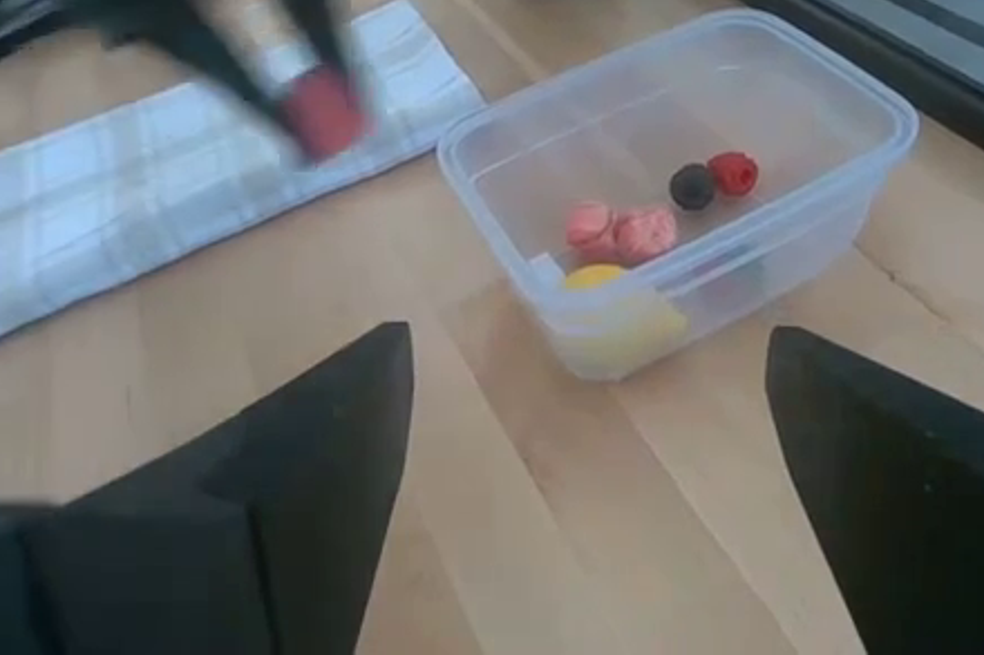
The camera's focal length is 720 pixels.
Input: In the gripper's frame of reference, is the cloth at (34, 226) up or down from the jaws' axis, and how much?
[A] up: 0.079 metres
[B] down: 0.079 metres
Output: B
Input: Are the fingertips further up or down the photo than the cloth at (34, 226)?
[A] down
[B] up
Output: A
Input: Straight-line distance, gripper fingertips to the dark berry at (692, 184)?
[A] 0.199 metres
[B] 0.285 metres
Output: B
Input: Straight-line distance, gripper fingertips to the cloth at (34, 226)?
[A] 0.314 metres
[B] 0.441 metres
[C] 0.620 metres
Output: B
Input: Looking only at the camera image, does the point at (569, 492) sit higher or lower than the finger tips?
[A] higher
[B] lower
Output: B
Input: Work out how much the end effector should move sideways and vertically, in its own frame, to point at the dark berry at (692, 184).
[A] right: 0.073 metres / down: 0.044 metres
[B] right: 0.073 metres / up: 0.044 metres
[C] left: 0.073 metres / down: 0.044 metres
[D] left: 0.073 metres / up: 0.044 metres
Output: A
